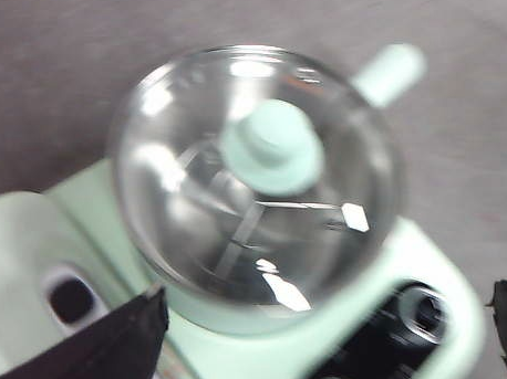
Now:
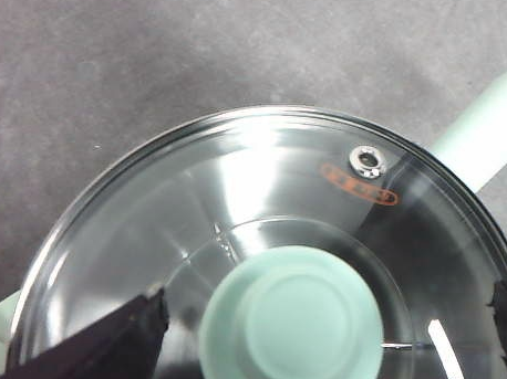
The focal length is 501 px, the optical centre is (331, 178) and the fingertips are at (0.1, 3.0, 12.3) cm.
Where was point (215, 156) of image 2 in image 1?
[218, 71]
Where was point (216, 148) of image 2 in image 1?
[221, 66]
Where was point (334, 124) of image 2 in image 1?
[286, 57]
